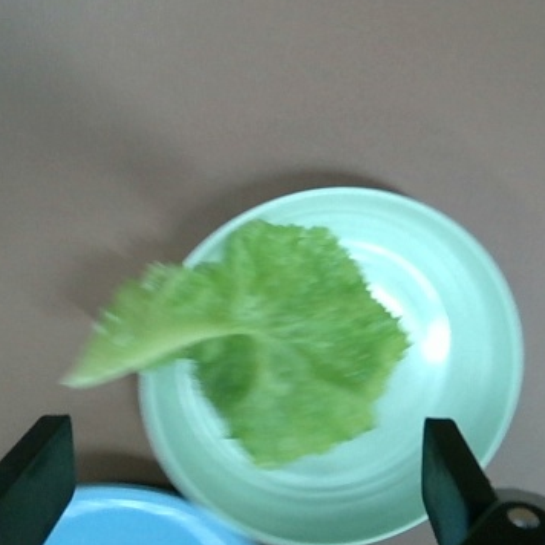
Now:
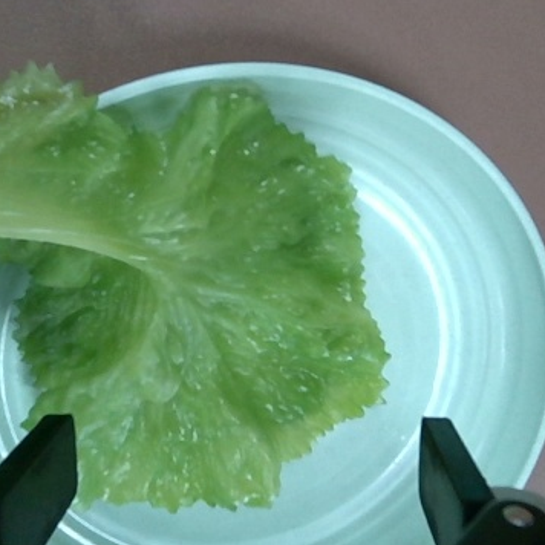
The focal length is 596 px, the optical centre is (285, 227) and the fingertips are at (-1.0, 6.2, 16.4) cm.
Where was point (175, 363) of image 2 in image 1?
[283, 372]
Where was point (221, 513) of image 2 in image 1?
[353, 442]
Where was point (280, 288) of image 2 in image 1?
[320, 309]
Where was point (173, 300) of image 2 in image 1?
[267, 341]
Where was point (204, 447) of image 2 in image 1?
[324, 410]
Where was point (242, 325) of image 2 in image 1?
[308, 337]
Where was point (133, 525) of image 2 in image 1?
[308, 471]
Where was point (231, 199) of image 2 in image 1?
[273, 276]
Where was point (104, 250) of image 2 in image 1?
[222, 333]
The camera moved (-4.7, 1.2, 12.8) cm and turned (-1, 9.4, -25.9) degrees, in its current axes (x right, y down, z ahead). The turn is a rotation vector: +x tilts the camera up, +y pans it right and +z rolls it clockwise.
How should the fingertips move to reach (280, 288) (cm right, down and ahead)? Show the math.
Same point in image 1: (320, 309)
Lens distortion: small
Corrected for the turn = (320, 309) rotated by (1, -9.4, 25.9) degrees = (188, 285)
Shift in x = 188 - 280 = -92 px
Pixels from centre = 188 - 285 = -97 px
Depth = (focal length * move right - pixels from centre * move ahead) / shift = (596 * (-4.7) - (-97) * 12.8) / (-92) = (-2801.2 - (-1241.6)) / (-92) = -1559.6 / (-92) = 17.0 cm
Right of the camera = (x - centre x) * depth / focal length = (280 - 285) * 17.0 / 596 = -0.1 cm
Down from the camera = (y - centre y) * depth / focal length = (288 - 227) * 17.0 / 596 = 1.7 cm
From the fingertips = (right, down, depth) - fingertips = (-0.1, 1.7, 17.0) - (-1.0, 6.2, 16.4) = (0.9, -4.5, 0.6) cm
Between the fingers? no
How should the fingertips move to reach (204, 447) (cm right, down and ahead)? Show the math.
Same point in image 1: (324, 410)
Lens distortion: small
Corrected for the turn = (324, 410) rotated by (1, -9.4, 25.9) degrees = (147, 378)
Shift in y = 378 - 447 = -69 px
Pixels from centre = 378 - 227 = 151 px
Depth = (focal length * move down - pixels from centre * move ahead) / shift = (596 * 1.2 - 151 * 12.8) / (-69) = (715.2 - 1932.8) / (-69) = -1217.6 / (-69) = 17.6 cm
Right of the camera = (x - centre x) * depth / focal length = (204 - 285) * 17.6 / 596 = -2.4 cm
Down from the camera = (y - centre y) * depth / focal length = (447 - 227) * 17.6 / 596 = 6.5 cm
From the fingertips = (right, down, depth) - fingertips = (-2.4, 6.5, 17.6) - (-1.0, 6.2, 16.4) = (-1.4, 0.3, 1.2) cm
Between the fingers? maybe
